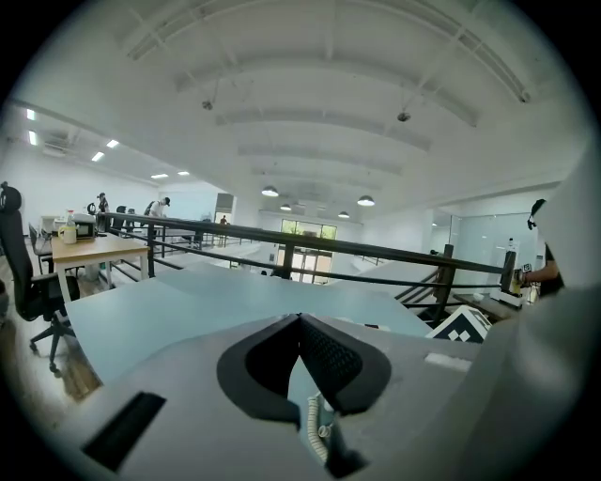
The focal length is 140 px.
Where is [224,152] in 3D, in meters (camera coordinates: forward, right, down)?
(3.962, -2.530, -2.963)

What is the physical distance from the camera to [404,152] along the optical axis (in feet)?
10.098

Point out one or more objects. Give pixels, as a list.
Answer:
- dark railing (281,247)

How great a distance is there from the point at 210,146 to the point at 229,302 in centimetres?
497.5

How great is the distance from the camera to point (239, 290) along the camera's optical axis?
23.98 inches

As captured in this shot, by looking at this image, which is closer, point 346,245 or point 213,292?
point 213,292

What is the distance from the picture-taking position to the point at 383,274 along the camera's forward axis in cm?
227.9

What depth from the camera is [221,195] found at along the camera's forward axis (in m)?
5.630

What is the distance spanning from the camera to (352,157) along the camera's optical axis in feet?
12.837

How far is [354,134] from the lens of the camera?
3040 mm

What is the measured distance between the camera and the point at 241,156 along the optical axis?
4.416 m

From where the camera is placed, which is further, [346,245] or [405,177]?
[405,177]

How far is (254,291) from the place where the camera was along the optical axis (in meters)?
0.631

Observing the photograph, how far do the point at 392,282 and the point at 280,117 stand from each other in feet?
13.147

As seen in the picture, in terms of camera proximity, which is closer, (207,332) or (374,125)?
(207,332)

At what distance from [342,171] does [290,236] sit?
479.7 cm

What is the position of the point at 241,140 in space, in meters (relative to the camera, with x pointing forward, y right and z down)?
(3.724, -1.848, -3.172)

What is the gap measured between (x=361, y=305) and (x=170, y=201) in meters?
7.455
